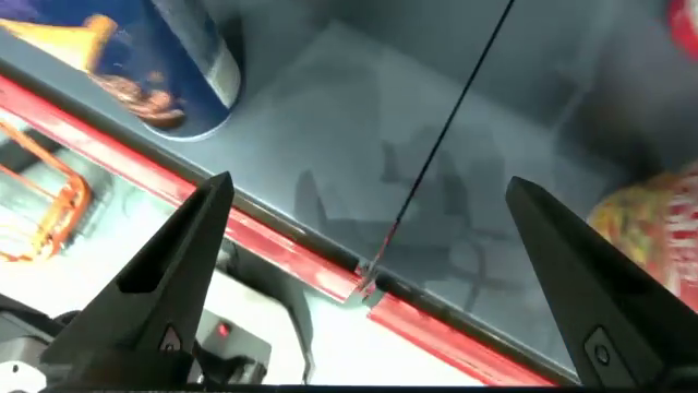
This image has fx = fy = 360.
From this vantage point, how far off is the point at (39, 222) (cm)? 109.5
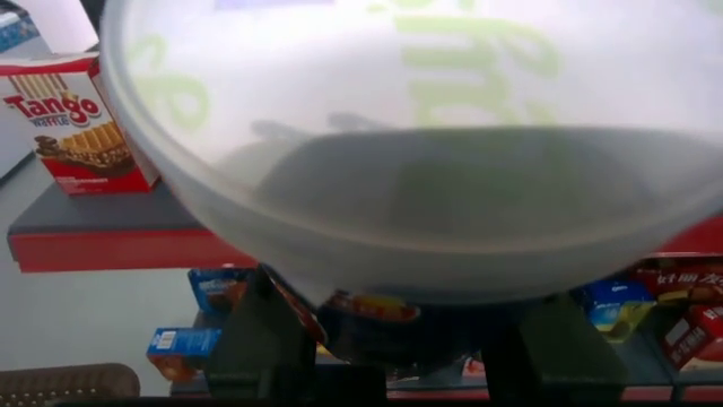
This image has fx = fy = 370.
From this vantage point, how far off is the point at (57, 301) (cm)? 122.5
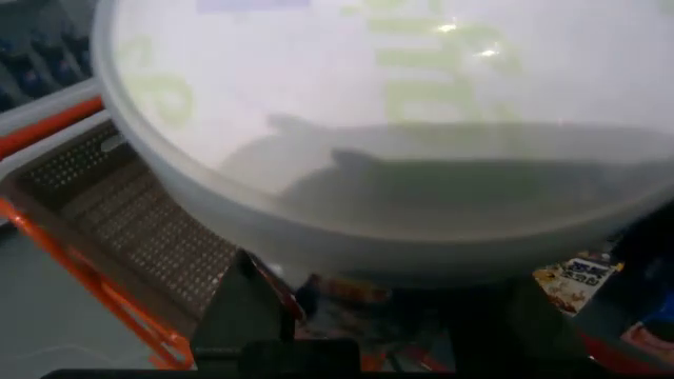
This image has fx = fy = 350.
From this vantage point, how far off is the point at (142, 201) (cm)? 57.5
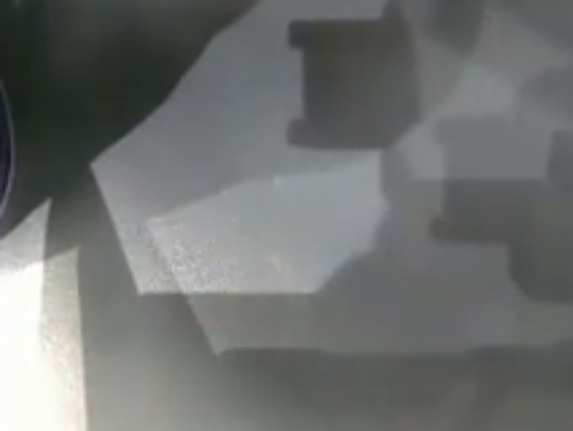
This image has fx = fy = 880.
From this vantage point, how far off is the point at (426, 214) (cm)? 19.0
